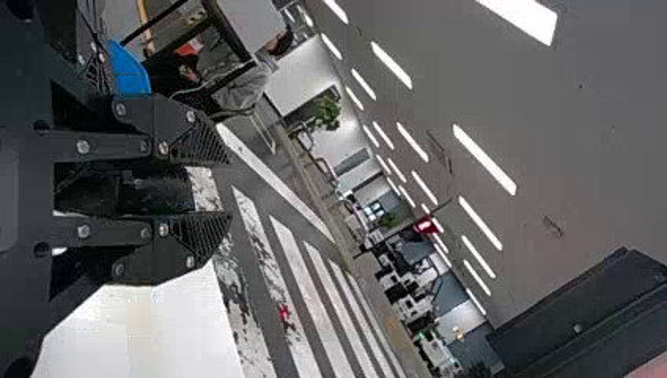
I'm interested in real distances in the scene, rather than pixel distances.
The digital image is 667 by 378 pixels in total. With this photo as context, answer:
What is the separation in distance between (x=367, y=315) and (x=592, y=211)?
12.588 feet

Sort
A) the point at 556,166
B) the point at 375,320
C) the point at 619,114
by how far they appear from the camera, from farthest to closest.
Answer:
the point at 375,320, the point at 556,166, the point at 619,114

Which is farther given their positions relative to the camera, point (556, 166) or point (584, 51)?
point (556, 166)

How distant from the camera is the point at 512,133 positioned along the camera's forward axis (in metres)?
3.589

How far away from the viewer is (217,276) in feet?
7.122

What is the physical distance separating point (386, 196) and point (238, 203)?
5853mm

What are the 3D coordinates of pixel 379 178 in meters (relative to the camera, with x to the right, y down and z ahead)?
(1.045, -0.222, 8.729)

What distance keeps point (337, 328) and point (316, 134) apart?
5257mm

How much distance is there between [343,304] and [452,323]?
6588 millimetres

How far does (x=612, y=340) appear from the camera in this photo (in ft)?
4.136

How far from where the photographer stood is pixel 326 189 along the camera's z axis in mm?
8364

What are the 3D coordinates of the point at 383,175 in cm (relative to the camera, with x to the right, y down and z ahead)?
(112.4, -30.2, 871.9)

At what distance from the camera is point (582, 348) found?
122.6 cm

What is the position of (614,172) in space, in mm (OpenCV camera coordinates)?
(2063, -113, 2536)

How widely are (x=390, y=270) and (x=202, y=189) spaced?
7356mm

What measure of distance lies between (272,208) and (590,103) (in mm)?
3334

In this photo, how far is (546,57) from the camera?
8.298ft

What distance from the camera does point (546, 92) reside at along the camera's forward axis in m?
2.739

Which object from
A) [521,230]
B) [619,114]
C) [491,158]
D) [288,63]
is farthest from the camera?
[288,63]

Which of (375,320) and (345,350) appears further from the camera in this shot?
(375,320)

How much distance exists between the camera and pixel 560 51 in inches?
93.32

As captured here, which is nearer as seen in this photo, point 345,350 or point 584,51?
point 584,51

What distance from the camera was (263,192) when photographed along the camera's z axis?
14.133 ft
